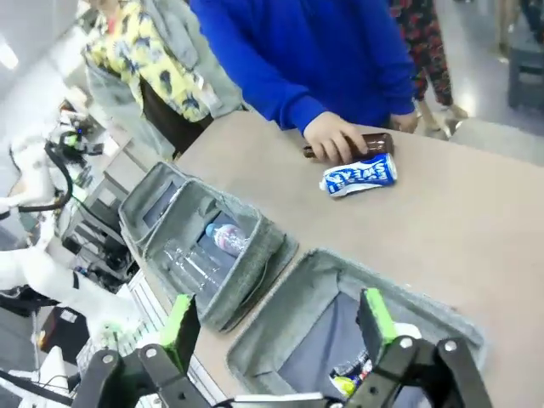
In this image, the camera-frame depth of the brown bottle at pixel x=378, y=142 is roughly 53.3 centimeters.
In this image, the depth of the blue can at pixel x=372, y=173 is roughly 51.3 centimeters.
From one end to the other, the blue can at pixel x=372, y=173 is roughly 14.3 centimeters.
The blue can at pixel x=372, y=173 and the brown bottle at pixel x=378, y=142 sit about 6.8 centimeters from each other.
